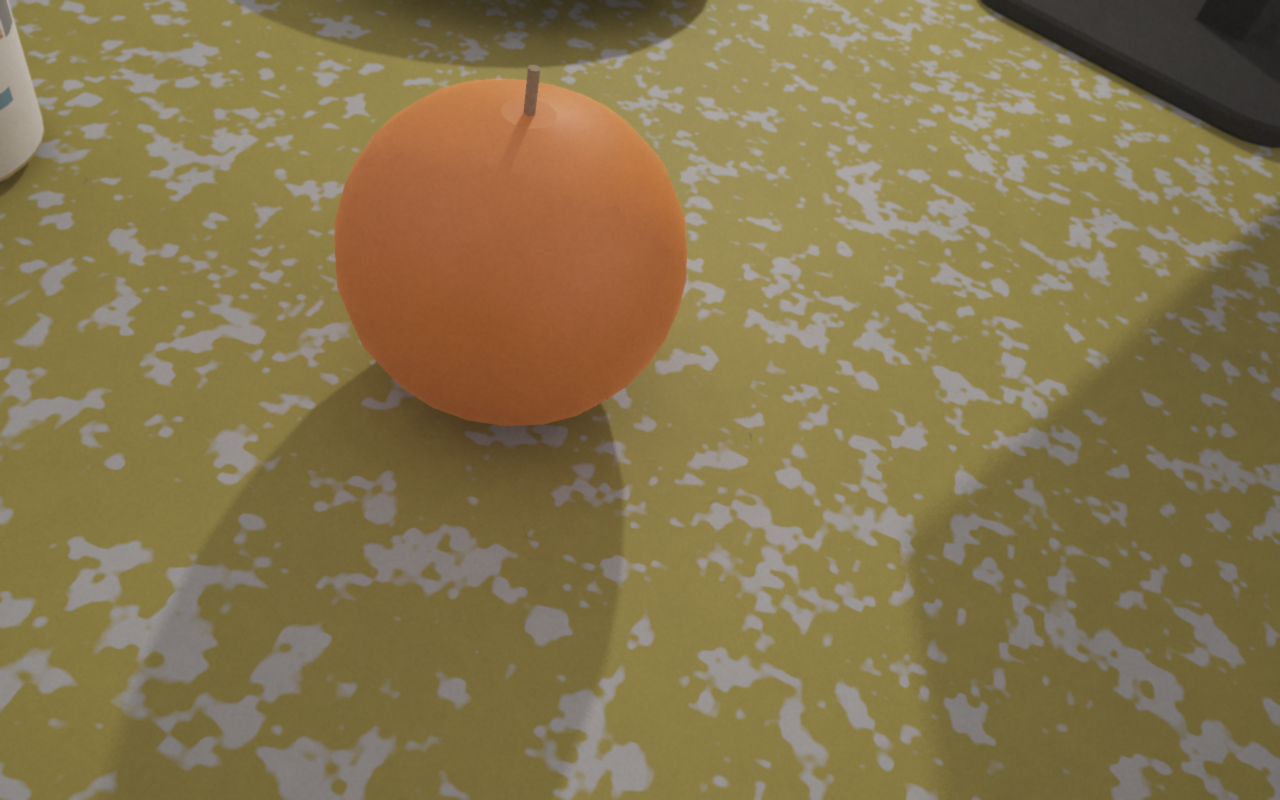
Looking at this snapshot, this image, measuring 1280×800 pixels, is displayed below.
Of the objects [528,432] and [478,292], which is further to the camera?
[528,432]

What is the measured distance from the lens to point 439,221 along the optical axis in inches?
7.65

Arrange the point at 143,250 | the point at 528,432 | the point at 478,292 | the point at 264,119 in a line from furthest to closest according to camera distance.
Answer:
the point at 264,119
the point at 143,250
the point at 528,432
the point at 478,292

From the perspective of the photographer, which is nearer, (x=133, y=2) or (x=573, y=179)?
(x=573, y=179)

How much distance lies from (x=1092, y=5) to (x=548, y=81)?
0.291 meters

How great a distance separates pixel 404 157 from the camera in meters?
0.201

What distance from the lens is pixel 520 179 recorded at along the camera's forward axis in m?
0.196

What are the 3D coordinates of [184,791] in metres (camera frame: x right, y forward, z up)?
(-0.080, 0.175, -0.069)

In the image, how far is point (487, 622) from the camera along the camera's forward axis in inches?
8.18

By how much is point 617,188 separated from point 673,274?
24mm

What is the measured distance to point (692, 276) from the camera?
30.0 cm

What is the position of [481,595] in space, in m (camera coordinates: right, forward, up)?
(-0.034, 0.212, -0.042)

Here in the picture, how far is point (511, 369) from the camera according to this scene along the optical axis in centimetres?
20.4

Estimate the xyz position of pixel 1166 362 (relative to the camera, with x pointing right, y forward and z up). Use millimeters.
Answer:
(165, 311, 12)

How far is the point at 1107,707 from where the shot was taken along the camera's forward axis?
220mm

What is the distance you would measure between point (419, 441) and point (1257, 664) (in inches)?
8.11

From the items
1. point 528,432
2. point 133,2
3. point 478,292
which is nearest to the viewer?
point 478,292

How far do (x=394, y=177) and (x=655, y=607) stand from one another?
0.348 ft

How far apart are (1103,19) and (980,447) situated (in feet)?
1.015

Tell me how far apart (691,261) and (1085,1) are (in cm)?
31.1

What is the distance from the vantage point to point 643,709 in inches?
7.89

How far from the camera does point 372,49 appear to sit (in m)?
0.358

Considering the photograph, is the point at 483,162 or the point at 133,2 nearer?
the point at 483,162
